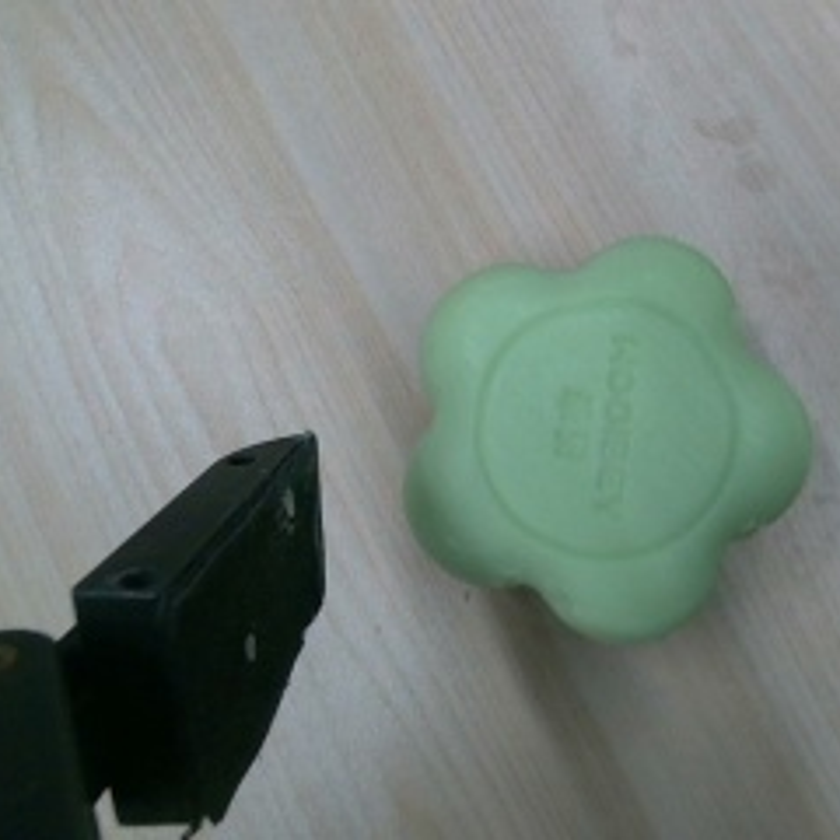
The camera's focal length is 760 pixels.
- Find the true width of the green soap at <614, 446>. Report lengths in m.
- 0.058 metres
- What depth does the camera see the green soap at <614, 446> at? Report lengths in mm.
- 113 millimetres
